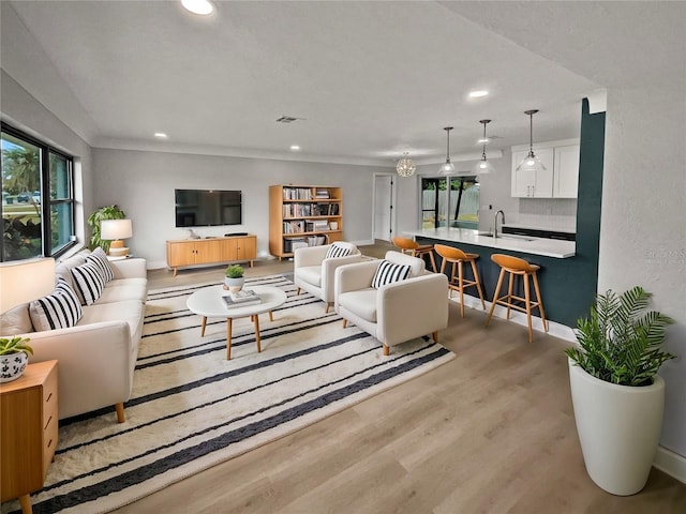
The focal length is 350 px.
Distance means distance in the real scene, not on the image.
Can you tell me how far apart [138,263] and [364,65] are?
346 centimetres

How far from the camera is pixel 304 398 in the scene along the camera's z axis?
2494mm

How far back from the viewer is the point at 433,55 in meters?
2.44

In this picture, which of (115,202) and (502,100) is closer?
(502,100)

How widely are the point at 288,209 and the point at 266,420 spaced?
5557 mm

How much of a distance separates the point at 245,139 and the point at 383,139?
230 centimetres

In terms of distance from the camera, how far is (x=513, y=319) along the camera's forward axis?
3.98 metres

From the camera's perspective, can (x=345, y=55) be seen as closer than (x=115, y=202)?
Yes

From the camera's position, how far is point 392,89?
321 cm

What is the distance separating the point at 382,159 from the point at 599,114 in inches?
231

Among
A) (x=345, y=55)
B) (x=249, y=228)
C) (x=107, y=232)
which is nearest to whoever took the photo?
(x=345, y=55)

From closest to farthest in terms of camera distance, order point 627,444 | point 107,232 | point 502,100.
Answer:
point 627,444, point 502,100, point 107,232

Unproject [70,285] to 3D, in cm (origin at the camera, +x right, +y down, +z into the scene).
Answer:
(-230, 24, 298)

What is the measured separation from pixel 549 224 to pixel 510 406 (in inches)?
197

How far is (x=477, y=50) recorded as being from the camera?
7.79 ft

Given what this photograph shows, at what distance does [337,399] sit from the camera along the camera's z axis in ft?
8.15

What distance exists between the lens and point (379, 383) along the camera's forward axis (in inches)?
106

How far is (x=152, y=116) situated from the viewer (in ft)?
14.1

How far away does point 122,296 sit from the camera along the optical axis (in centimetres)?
345

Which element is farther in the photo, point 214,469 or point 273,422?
point 273,422

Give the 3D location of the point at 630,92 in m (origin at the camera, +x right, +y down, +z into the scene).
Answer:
(1.57, -0.90, 1.92)

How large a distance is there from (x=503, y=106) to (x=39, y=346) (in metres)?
4.35

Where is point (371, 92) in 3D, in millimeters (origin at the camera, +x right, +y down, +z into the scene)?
(266, -1539, 3307)
